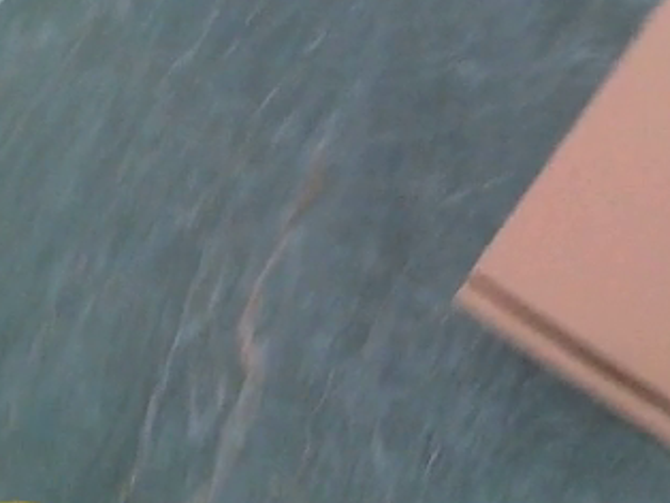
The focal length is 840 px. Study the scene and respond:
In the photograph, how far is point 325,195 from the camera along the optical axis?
31.0 centimetres

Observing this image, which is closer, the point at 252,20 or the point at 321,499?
the point at 321,499

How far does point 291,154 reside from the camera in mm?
325

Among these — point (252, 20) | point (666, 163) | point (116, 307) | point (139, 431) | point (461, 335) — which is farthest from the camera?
point (252, 20)

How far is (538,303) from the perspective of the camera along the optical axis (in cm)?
20.9

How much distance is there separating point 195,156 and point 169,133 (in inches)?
0.84

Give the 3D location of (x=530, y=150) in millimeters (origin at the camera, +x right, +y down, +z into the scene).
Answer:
(65, -34, 273)

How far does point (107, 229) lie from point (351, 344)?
5.19 inches

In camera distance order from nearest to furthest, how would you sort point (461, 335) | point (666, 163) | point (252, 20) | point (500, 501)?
point (666, 163)
point (500, 501)
point (461, 335)
point (252, 20)

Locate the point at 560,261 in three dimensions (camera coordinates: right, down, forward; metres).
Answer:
(0.058, 0.002, 0.210)

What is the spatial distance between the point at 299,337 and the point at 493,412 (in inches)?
2.99

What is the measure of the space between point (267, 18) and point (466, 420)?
198mm

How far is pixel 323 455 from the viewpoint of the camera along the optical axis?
0.272 metres

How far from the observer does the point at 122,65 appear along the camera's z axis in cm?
39.6

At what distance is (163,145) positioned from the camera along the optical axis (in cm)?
36.2

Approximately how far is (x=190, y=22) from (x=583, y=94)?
19.2 cm

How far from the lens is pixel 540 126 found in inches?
10.79

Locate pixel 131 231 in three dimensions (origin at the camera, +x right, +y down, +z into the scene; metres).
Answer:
(-0.081, -0.009, 0.353)

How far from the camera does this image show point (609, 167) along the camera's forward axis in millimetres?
212

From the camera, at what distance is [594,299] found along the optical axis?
0.202 metres

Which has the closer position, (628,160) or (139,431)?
(628,160)

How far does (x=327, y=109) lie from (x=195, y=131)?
63 millimetres

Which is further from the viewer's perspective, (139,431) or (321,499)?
(139,431)
